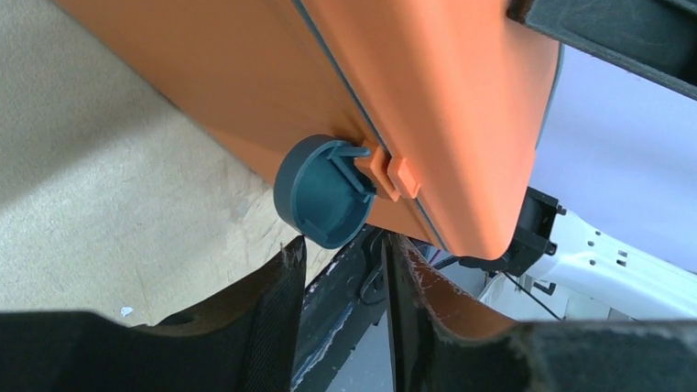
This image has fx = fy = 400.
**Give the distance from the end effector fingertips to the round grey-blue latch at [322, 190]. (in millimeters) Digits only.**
26

